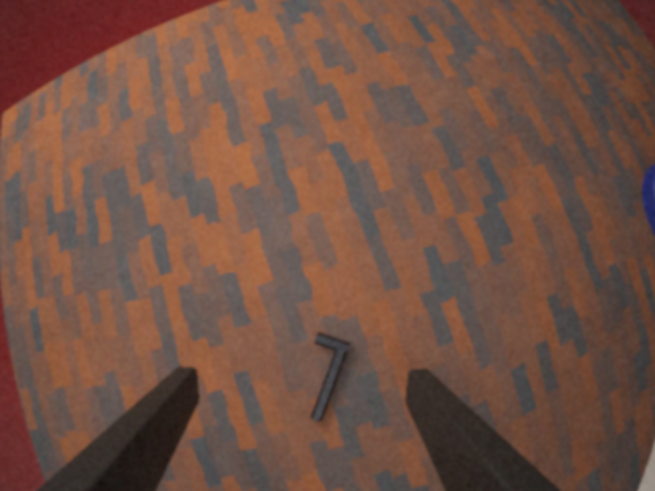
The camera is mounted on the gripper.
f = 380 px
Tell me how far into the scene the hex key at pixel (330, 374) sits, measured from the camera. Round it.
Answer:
23 cm.
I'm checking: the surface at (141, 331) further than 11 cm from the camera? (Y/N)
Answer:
Y.
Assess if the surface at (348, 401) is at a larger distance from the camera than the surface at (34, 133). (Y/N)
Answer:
N.
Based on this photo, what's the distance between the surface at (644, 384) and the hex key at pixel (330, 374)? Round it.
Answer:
27 cm.
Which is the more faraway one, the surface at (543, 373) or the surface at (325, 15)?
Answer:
The surface at (325, 15).
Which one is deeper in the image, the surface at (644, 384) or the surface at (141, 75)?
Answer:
The surface at (141, 75).
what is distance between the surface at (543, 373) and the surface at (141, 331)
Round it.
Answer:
30 cm.
